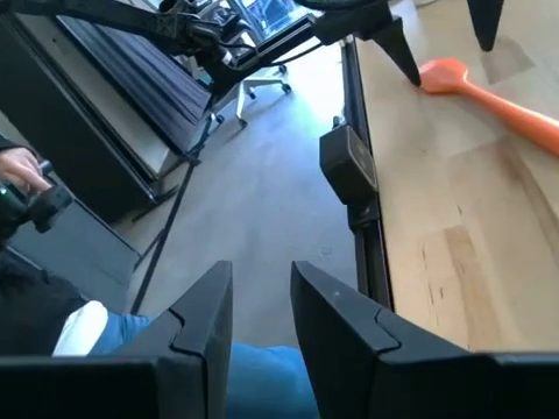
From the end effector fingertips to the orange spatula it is 241mm.
